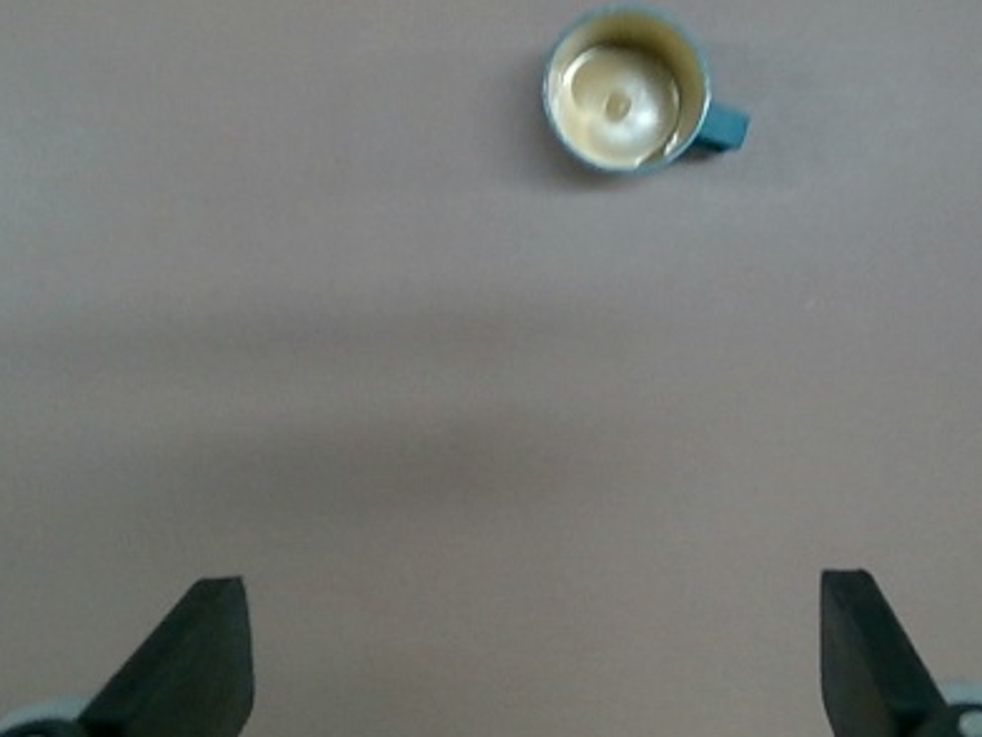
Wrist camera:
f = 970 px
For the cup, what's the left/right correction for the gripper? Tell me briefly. Close to 0.032 m right.
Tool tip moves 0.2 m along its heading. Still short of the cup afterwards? Yes
